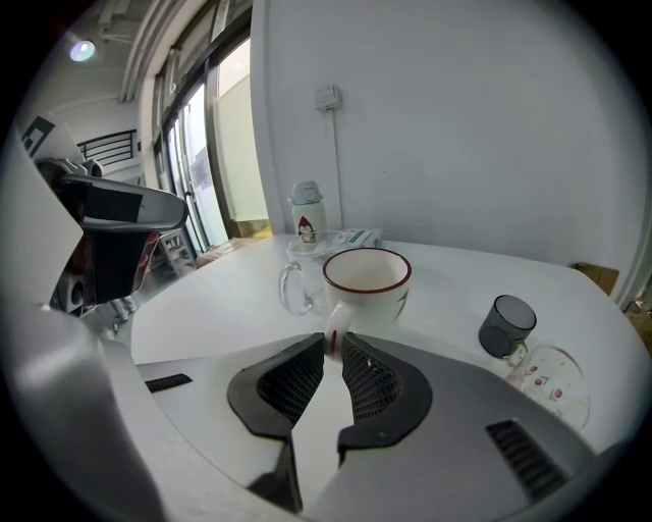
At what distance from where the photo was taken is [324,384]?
127mm

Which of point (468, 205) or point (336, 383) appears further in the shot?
point (468, 205)

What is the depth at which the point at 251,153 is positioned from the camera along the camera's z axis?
973 mm

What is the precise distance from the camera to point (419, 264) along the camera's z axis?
30.2 cm

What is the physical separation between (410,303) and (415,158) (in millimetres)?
441

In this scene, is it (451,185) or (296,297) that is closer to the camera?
(296,297)

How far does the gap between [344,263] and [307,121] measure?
62.0 cm

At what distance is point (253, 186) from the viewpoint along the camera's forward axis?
1110mm

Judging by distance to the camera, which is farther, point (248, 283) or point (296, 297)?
point (248, 283)

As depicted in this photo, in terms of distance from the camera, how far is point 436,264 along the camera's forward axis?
293mm

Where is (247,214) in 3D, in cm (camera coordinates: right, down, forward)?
(-77.6, -41.6, 129.3)

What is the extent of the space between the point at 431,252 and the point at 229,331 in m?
0.448

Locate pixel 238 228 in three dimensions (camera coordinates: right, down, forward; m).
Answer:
(-0.956, -0.319, 1.446)

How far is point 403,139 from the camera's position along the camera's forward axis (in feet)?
1.241

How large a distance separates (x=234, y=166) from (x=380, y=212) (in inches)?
52.88

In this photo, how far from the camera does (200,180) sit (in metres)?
1.368

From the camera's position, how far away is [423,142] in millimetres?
358

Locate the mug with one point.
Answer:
[369, 285]
